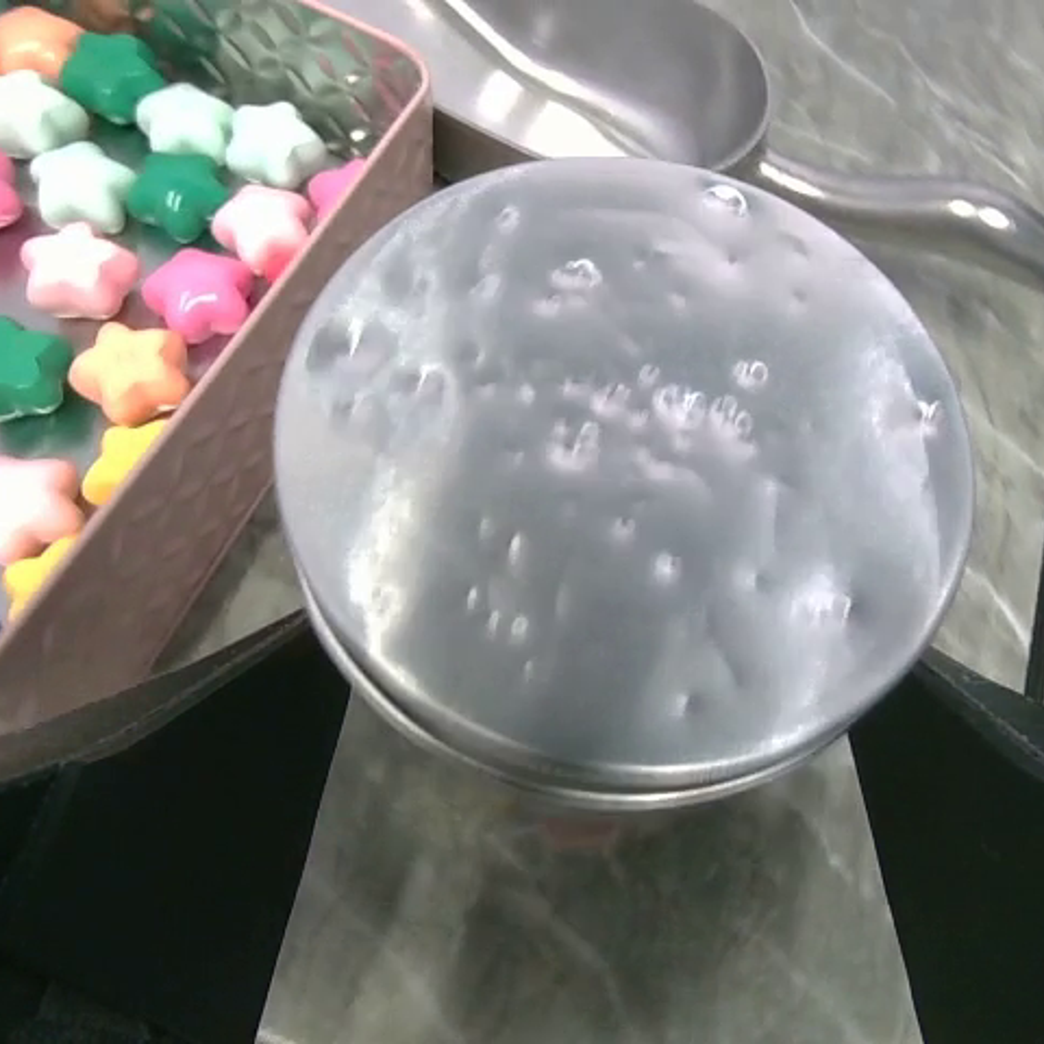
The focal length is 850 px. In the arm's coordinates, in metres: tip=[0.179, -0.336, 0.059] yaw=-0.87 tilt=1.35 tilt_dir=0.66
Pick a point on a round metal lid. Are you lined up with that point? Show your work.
Round metal lid: at (625, 455)
Spot straight below the gripper: (596, 628)
Gap right in the picture: about -0.006 m (measured parallel to the ground, though from here the point appears right of the landing spot)
Gap up in the picture: about 0.001 m
Picture right, in the arm's axes = (cos(yaw), sin(yaw)) = (cos(-0.87), sin(-0.87)) = (0.645, -0.764)
Picture up, in the arm's axes = (-sin(yaw), cos(yaw)) = (0.764, 0.645)
Move = gap right * picture right + gap up * picture up = -0.006 * (0.645, -0.764) + 0.001 * (0.764, 0.645) = (-0.003, 0.005) m
New position = tip + move = (0.179, -0.336) + (-0.003, 0.005) = (0.176, -0.331) m
Distance to move = sqrt((-0.003)^2 + 0.005^2) = 0.006 m
Lined up (within 0.02 m)? 0.006 < 0.02, so yes
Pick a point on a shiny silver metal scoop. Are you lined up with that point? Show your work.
Shiny silver metal scoop: at (538, 77)
Spot straight below the gripper: (596, 628)
Gap right in the picture: about -0.019 m
Gap up in the picture: about 0.195 m
Picture right, in the arm's axes = (cos(yaw), sin(yaw)) = (cos(-0.87), sin(-0.87)) = (0.645, -0.764)
Picture up, in the arm's axes = (-sin(yaw), cos(yaw)) = (0.764, 0.645)
Move = gap right * picture right + gap up * picture up = -0.019 * (0.645, -0.764) + 0.195 * (0.764, 0.645) = (0.137, 0.140) m
New position = tip + move = (0.179, -0.336) + (0.137, 0.140) = (0.316, -0.196) m
Distance to move = sqrt(0.137^2 + 0.140^2) = 0.196 m
Lined up (within 0.02 m)? 0.196 >= 0.02, so no
